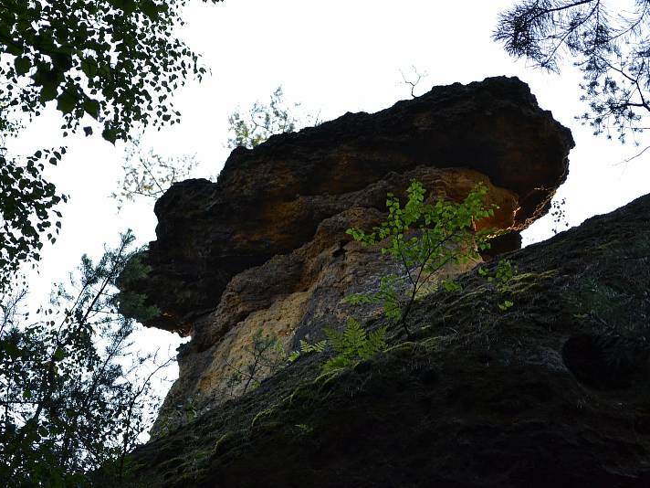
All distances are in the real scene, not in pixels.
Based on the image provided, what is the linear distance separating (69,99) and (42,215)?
4.10 m

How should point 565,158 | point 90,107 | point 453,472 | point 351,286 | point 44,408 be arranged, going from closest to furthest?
1. point 90,107
2. point 453,472
3. point 44,408
4. point 351,286
5. point 565,158

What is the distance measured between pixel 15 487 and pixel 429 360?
129 inches

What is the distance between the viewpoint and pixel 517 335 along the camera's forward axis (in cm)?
485

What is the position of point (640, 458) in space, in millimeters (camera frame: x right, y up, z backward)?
(1809, -1228, -3564)

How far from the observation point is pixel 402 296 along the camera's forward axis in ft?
34.6

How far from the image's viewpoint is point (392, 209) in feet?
20.3

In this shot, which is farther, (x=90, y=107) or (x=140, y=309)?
(x=140, y=309)

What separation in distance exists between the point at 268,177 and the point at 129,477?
9.72 m

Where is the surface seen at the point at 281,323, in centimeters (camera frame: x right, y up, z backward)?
(-92, -168, -1309)

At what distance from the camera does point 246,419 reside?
6.33 meters

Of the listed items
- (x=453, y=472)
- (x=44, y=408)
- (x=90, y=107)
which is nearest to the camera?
(x=90, y=107)

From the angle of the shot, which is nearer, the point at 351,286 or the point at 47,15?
the point at 47,15

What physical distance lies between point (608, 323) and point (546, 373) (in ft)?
2.82

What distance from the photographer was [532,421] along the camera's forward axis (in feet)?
12.7

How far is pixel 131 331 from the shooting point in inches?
346

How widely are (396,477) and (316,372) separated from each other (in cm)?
295

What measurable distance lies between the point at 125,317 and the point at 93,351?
1.47m

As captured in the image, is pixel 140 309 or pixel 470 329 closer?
pixel 470 329

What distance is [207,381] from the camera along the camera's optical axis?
1311 centimetres

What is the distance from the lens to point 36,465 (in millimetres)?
4610

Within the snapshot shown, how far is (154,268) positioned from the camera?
668 inches

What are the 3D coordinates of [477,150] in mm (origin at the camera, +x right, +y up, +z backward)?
(3467, 2122, -14025)
